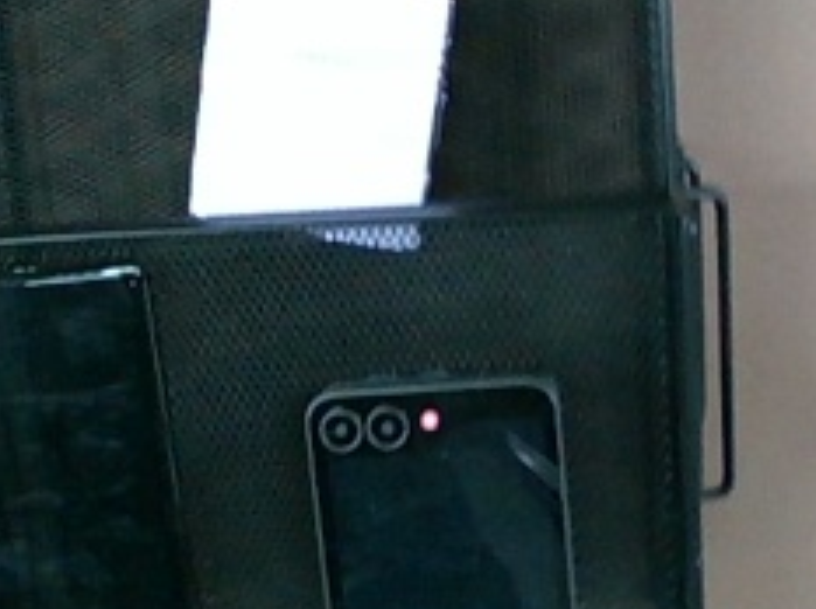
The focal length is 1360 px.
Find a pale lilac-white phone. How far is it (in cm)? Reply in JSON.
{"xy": [316, 85], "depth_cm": 43.3}
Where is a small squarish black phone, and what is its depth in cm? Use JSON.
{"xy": [439, 519], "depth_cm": 38.7}
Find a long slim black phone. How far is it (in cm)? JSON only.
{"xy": [54, 512], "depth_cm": 39.0}
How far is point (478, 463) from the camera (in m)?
0.384
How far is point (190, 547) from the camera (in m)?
0.397
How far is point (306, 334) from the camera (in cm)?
38.7
